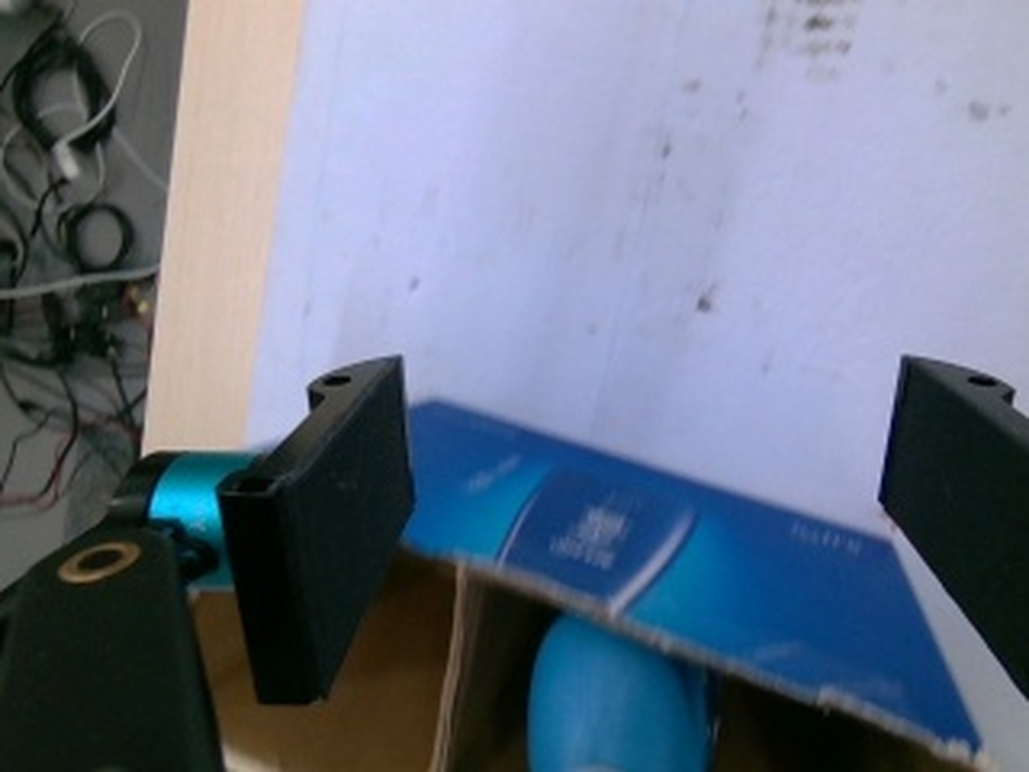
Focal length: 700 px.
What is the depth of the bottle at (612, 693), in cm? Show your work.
Real size ≈ 5.9 cm
Endpoints: (532, 693), (715, 693)
Apparent size = 715 - 532 = 183 px
Depth = focal length · real size / apparent size = 700 · 5.9 / 183 = 22.6 cm
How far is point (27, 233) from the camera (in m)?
1.25
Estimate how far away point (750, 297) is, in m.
0.34
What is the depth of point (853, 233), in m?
0.32
